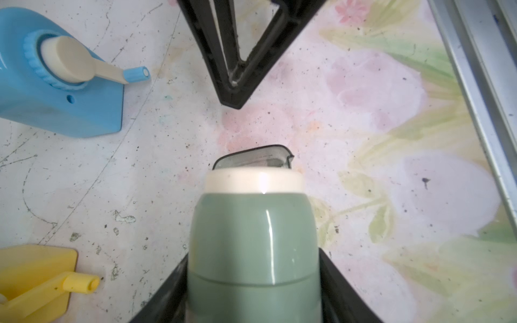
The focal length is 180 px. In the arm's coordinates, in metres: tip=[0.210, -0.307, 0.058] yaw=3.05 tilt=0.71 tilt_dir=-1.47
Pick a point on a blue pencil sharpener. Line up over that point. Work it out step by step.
Blue pencil sharpener: at (62, 89)
Going straight down, the gripper lands at: (265, 240)
Offset right in the picture ~ -0.130 m
Offset up in the picture ~ 0.096 m
Picture right, in the arm's axes = (cos(yaw), sin(yaw)) = (cos(3.05), sin(3.05)) = (-0.996, 0.091)
Picture up, in the arm's axes = (-sin(yaw), cos(yaw)) = (-0.091, -0.996)
Move = offset right * picture right + offset up * picture up = -0.130 * (-0.996, 0.091) + 0.096 * (-0.091, -0.996) = (0.121, -0.107) m
New position = tip + move = (0.210, -0.307) + (0.121, -0.107) = (0.331, -0.414) m
Length of the move = sqrt(0.121**2 + (-0.107)**2) = 0.162 m
Already lined up (within 0.02 m)? 0.162 >= 0.02, so no
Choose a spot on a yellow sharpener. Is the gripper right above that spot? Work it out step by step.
Yellow sharpener: at (42, 306)
Going straight down, the gripper lands at: (265, 240)
Offset right in the picture ~ -0.160 m
Offset up in the picture ~ -0.043 m
Picture right, in the arm's axes = (cos(yaw), sin(yaw)) = (cos(3.05), sin(3.05)) = (-0.996, 0.091)
Picture up, in the arm's axes = (-sin(yaw), cos(yaw)) = (-0.091, -0.996)
Move = offset right * picture right + offset up * picture up = -0.160 * (-0.996, 0.091) + (-0.043) * (-0.091, -0.996) = (0.163, 0.028) m
New position = tip + move = (0.210, -0.307) + (0.163, 0.028) = (0.373, -0.279) m
Length of the move = sqrt(0.163**2 + 0.028**2) = 0.165 m
Lined up (within 0.02 m)? 0.165 >= 0.02, so no
